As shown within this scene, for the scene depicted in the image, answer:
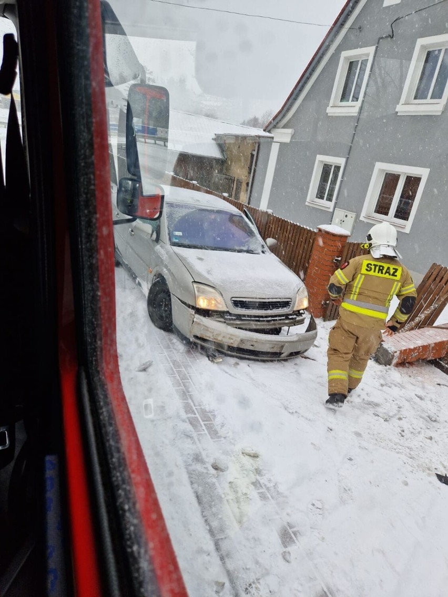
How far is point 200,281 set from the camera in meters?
3.40

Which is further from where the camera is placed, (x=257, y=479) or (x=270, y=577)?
(x=257, y=479)

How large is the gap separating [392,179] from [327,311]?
18.9 ft

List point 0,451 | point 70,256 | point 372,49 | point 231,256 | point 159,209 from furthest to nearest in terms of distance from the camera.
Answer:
point 372,49, point 231,256, point 159,209, point 0,451, point 70,256

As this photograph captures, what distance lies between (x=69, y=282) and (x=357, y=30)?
38.4 feet

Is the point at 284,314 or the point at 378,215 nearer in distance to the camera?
the point at 284,314

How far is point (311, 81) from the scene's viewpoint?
10273 mm

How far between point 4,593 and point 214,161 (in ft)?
19.6

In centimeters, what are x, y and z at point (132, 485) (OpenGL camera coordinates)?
(-19, -39, -68)

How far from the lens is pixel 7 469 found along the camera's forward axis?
1339 mm

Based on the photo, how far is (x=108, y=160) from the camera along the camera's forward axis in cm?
71

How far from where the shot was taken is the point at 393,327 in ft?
11.7

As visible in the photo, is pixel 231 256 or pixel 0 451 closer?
pixel 0 451

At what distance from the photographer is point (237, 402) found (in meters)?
2.95

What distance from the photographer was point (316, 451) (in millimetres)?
2662

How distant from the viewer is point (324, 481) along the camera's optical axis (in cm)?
239

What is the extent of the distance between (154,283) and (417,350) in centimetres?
359

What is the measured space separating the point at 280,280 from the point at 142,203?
2588 mm

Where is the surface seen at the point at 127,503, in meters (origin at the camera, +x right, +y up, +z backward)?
(-0.20, -0.42, -0.66)

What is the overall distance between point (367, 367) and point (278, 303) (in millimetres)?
1687

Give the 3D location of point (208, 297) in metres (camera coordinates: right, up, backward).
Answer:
(-0.16, 0.01, -3.35)

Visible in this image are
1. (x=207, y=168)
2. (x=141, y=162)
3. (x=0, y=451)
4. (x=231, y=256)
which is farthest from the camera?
(x=207, y=168)

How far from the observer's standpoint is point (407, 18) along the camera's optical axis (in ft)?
26.2
